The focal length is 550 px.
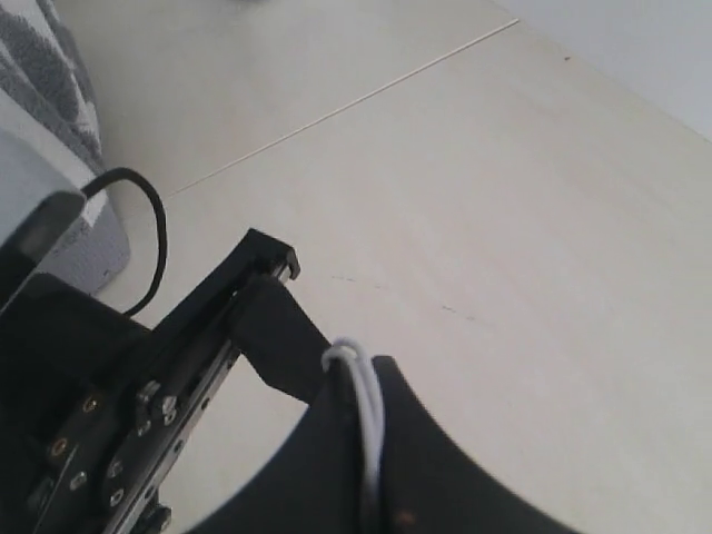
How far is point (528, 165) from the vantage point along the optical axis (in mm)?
663

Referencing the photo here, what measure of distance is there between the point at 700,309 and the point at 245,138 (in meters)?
0.607

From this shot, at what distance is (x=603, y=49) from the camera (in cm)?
70.9

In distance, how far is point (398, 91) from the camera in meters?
0.800

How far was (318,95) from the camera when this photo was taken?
83.8 cm

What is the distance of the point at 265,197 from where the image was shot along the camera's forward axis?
0.727m

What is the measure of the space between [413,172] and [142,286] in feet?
1.196

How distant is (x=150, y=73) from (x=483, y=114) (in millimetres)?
602

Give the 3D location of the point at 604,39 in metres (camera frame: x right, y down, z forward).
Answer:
(0.316, -0.261, 0.699)

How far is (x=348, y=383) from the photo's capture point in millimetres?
102

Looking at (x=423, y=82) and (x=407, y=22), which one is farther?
(x=407, y=22)

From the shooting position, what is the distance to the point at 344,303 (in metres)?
0.599

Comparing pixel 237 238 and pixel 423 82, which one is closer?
pixel 237 238

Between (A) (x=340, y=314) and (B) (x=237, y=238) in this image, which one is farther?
(B) (x=237, y=238)

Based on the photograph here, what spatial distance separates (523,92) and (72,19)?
981 mm

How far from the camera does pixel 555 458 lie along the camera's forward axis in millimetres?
462

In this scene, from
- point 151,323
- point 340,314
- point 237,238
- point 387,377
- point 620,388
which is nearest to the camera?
point 387,377

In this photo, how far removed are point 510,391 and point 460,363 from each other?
2.03 inches

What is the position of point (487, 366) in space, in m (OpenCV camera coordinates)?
(0.126, 0.115, 0.522)

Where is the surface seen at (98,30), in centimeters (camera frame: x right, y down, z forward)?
(-52.0, -43.7, 112.5)

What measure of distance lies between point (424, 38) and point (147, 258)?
1.749ft

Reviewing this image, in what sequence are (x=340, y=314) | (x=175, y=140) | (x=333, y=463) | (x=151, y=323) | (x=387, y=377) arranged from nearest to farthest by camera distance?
(x=333, y=463), (x=387, y=377), (x=340, y=314), (x=151, y=323), (x=175, y=140)

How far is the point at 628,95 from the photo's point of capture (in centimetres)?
69.8
